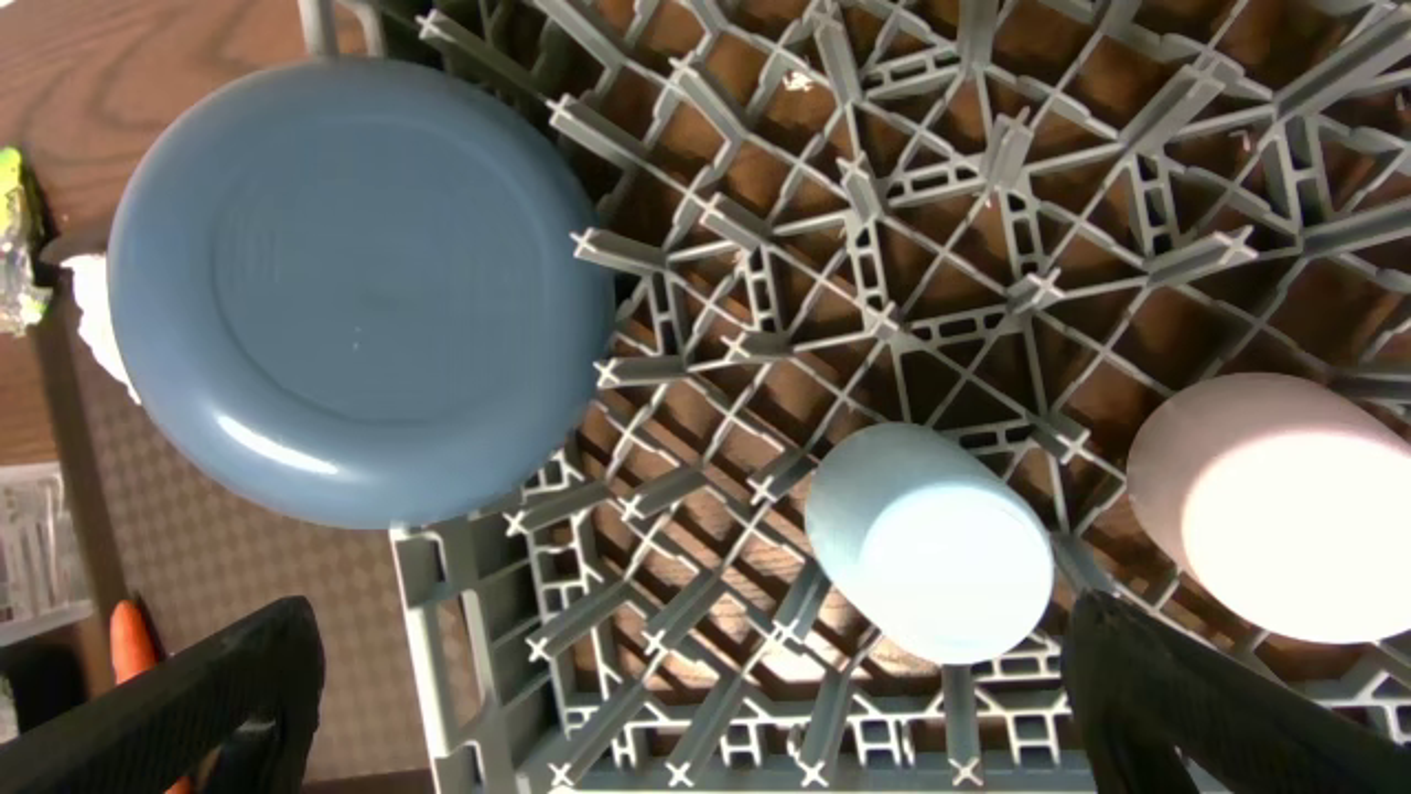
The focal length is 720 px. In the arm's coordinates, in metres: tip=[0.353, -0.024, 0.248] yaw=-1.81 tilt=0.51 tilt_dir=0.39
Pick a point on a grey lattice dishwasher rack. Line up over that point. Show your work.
Grey lattice dishwasher rack: pixel (1290, 223)
Where the gripper would land: (844, 483)
Gap right in the image ~ 0.157 m
Gap up in the image ~ 0.097 m
Image right, in the arm's axes = (cos(yaw), sin(yaw)) = (cos(-1.81), sin(-1.81)) = (-0.237, -0.972)
Image up, in the arm's axes = (-sin(yaw), cos(yaw)) = (0.972, -0.237)
Move = gap right * image right + gap up * image up = 0.157 * (-0.237, -0.972) + 0.097 * (0.972, -0.237) = (0.057, -0.176) m
Target = tip + move = (0.353, -0.024) + (0.057, -0.176) = (0.410, -0.200) m
Distance to move = sqrt(0.057**2 + (-0.176)**2) = 0.185 m
Lined up already (within 0.02 m)? 0.185 >= 0.02, so no
